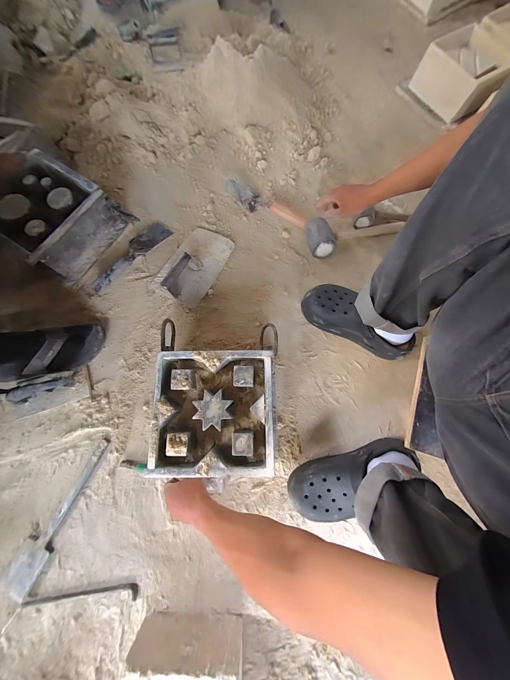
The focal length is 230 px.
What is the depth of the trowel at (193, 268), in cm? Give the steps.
Edge pixels: (218, 233), (171, 297)
Real size: about 20.7 cm
Size in pixels = sqrt((218 - 171)^2 + (297 - 233)^2) = 79 px
Distance = focal length * real size / size in pixels = 230 * 20.7 / 79 = 60.3 cm
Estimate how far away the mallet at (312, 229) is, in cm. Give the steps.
Edge pixels: (274, 202), (326, 257)
Real size: about 21.7 cm
Size in pixels = sqrt((326 - 274)^2 + (257 - 202)^2) = 76 px
Distance = focal length * real size / size in pixels = 230 * 21.7 / 76 = 65.7 cm
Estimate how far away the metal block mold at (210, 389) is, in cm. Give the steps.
Edge pixels: (168, 319), (168, 478)
Real size: about 32.3 cm
Size in pixels = 478 - 319 = 159 px
Distance = focal length * real size / size in pixels = 230 * 32.3 / 159 = 46.7 cm
